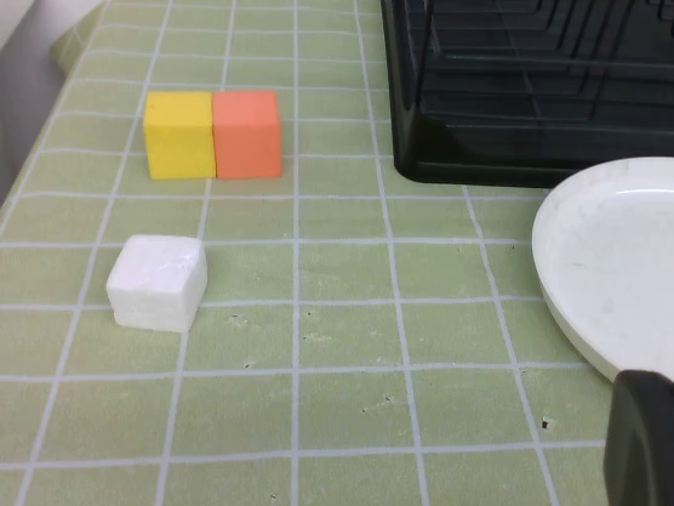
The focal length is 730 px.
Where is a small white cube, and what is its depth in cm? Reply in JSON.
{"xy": [158, 282], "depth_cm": 31.9}
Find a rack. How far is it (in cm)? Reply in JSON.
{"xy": [672, 55], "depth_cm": 52.9}
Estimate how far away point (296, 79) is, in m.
0.518
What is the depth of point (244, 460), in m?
0.284
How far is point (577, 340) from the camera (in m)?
0.335
